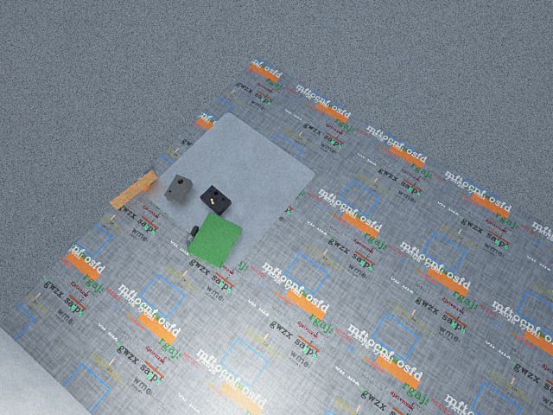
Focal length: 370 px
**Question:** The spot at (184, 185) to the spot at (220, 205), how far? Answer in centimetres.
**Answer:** approx. 12.0 centimetres

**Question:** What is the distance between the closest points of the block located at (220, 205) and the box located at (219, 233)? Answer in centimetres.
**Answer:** approx. 0.8 centimetres

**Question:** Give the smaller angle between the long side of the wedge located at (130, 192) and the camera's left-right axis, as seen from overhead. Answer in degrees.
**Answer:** approx. 44°

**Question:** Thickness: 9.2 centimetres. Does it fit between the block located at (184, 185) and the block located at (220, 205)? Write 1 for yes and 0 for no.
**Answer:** 0

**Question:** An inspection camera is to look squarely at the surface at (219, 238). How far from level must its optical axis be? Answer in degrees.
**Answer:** approx. 90°

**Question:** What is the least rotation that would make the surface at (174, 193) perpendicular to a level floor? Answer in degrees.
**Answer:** approx. 88°

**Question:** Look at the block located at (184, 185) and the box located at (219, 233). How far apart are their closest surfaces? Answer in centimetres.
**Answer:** approx. 9.2 centimetres

